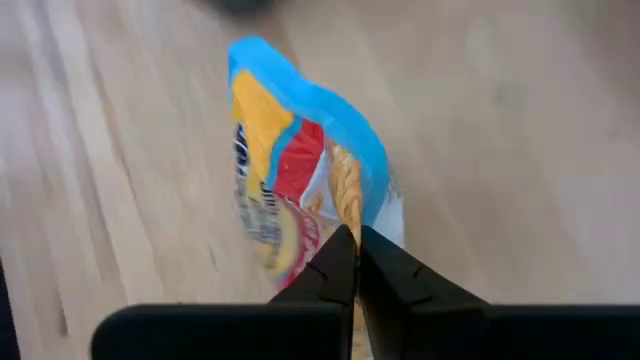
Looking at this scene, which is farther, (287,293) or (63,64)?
(63,64)

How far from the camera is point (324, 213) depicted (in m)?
0.120

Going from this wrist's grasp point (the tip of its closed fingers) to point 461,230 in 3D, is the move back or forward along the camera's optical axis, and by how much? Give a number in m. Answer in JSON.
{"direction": "forward", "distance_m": 0.077}

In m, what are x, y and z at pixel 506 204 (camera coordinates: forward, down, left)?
(0.177, 0.012, -0.102)

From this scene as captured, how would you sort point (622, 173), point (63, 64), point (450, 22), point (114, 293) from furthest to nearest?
point (63, 64) > point (114, 293) > point (450, 22) > point (622, 173)

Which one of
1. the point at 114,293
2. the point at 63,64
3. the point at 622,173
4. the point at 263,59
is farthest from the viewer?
the point at 63,64

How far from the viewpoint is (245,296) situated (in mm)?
241

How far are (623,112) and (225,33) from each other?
260 mm

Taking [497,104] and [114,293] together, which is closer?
[497,104]

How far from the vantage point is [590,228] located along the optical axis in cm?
16.3

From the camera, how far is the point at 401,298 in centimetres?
6.1

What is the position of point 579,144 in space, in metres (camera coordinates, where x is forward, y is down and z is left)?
(0.165, -0.020, -0.133)

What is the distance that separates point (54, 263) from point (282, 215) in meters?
0.332

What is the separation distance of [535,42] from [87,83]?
1.249 ft

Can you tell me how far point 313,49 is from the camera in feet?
0.741

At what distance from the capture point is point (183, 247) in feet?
0.872

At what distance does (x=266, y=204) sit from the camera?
0.142m

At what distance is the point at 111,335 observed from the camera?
3.6cm

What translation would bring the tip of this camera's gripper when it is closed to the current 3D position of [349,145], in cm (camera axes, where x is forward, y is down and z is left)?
(0.8, -3.2, 0.0)

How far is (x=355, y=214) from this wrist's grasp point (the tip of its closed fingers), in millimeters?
9

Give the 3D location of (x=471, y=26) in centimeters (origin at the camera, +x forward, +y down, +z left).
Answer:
(18.7, -9.1, -8.7)

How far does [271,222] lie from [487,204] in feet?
0.397

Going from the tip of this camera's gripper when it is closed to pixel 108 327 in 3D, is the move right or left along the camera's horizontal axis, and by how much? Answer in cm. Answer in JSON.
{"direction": "left", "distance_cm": 3.4}

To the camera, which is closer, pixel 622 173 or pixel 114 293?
pixel 622 173

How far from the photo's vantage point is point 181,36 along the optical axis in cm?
27.4

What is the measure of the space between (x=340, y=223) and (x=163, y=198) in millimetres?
216

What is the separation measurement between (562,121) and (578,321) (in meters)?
0.173
